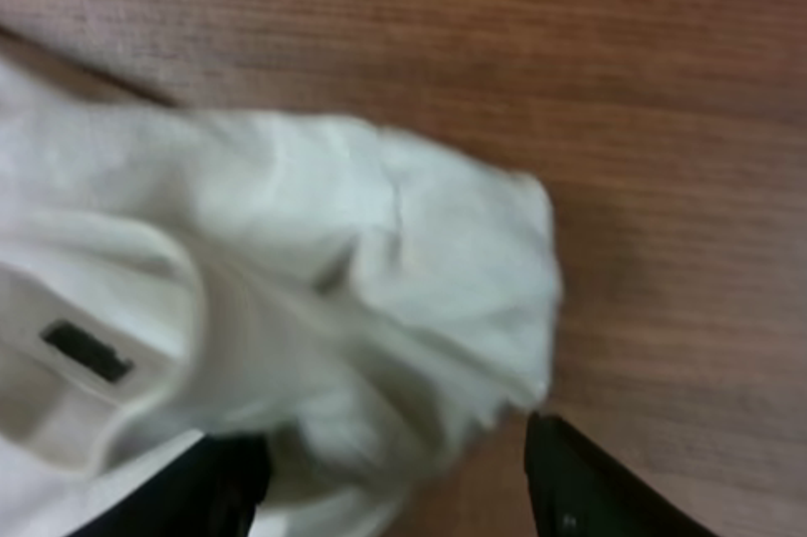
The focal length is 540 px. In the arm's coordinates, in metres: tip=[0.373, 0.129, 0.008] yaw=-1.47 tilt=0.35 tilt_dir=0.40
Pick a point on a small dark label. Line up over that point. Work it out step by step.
Small dark label: at (89, 351)
Spot straight below the gripper: (398, 429)
Offset right in the image ≈ -0.057 m
Offset up in the image ≈ 0.014 m
Image right, in the arm's axes = (cos(yaw), sin(yaw)) = (cos(-1.47), sin(-1.47)) = (0.101, -0.995)
Image up, in the arm's axes = (-sin(yaw), cos(yaw)) = (0.995, 0.101)
Move = offset right × image right + offset up × image up = -0.057 × (0.101, -0.995) + 0.014 × (0.995, 0.101) = (0.008, 0.058) m
New position = tip + move = (0.373, 0.129) + (0.008, 0.058) = (0.381, 0.187) m
Distance to move = √(0.008² + 0.058²) = 0.059 m
Lined up before the move (within 0.02 m)? 0.059 ≥ 0.02, so no
